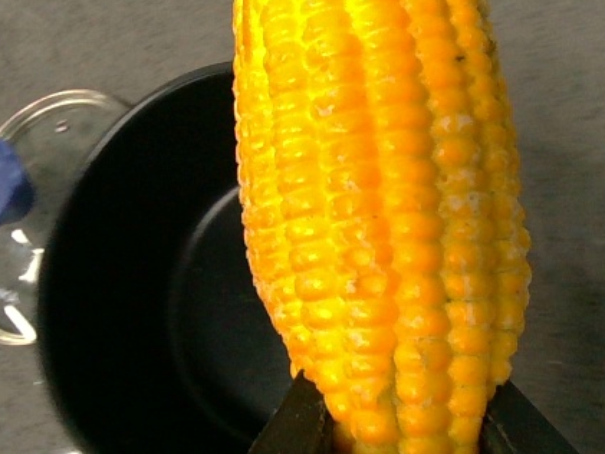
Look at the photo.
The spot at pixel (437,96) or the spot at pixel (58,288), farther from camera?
spot at pixel (58,288)
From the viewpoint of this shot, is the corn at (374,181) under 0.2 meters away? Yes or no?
yes
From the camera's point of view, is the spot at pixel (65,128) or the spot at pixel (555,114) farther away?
spot at pixel (65,128)
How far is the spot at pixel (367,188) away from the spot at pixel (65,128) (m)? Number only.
0.372
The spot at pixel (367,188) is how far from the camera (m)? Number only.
0.079
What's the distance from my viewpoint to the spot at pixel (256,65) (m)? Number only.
0.094
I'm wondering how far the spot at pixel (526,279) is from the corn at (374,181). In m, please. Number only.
0.030
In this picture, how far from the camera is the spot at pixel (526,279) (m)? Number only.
0.087
